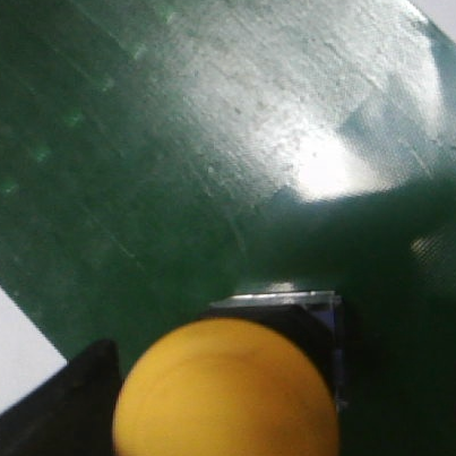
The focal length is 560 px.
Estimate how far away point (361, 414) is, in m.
0.161
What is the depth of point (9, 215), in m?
0.175
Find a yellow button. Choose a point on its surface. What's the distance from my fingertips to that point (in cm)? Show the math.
Where the fingertips would meet: pixel (301, 380), depth ≈ 11.7 cm
Yellow button: pixel (226, 428), depth ≈ 8.7 cm
Ahead = object depth - fingertip depth = 8.7 - 11.7 = -3.0 cm
Right of the fingertips ≈ -1.2 cm
Down from the fingertips ≈ -0.1 cm
Straight-line distance = sqrt(ahead^2 + right^2 + down^2) = sqrt((-3.0)^2 + (-1.2)^2 + (-0.1)^2) = 3.2 cm
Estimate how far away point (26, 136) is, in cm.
17.4
